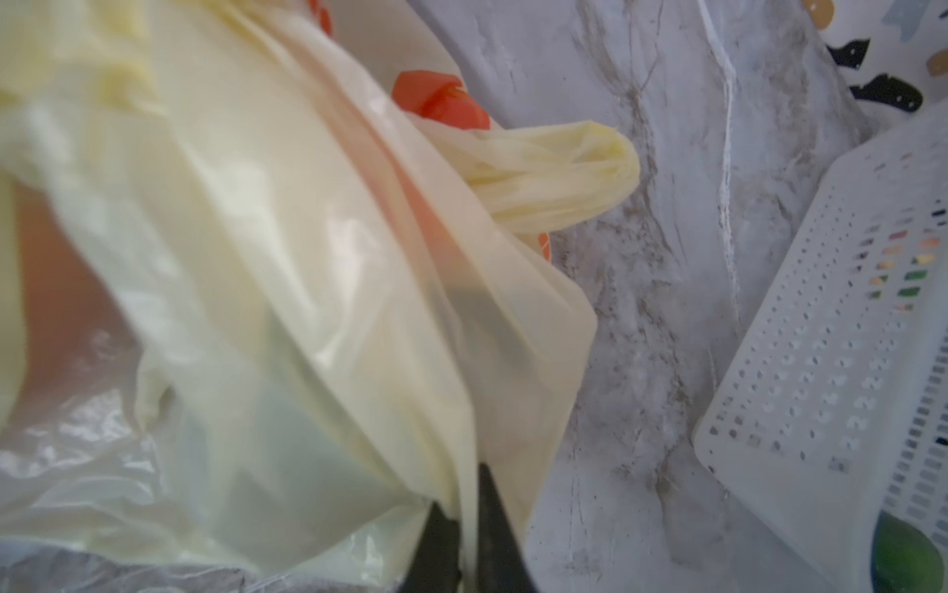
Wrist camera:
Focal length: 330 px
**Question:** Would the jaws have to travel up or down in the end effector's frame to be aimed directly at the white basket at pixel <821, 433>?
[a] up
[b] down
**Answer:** [b]

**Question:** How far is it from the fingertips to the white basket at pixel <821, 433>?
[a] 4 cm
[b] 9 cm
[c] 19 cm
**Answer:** [c]

